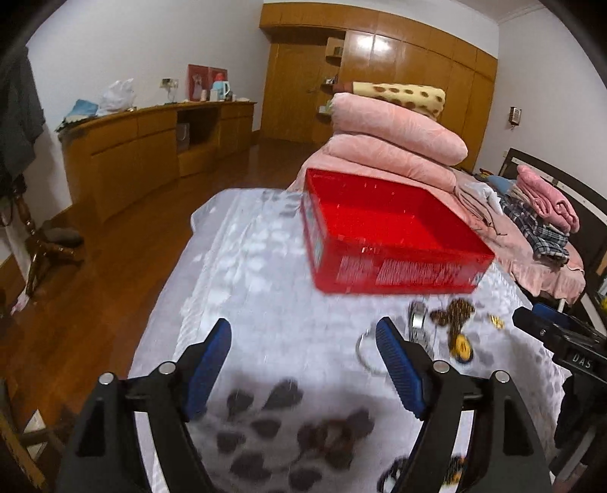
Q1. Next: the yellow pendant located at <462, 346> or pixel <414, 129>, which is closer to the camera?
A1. yellow pendant located at <462, 346>

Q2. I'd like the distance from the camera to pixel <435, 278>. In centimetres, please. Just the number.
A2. 24.2

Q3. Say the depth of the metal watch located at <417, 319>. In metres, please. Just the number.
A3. 0.218

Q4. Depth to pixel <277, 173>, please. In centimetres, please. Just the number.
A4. 205.1

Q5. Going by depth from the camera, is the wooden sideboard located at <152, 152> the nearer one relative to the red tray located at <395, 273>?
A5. No.

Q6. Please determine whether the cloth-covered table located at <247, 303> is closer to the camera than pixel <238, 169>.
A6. Yes.

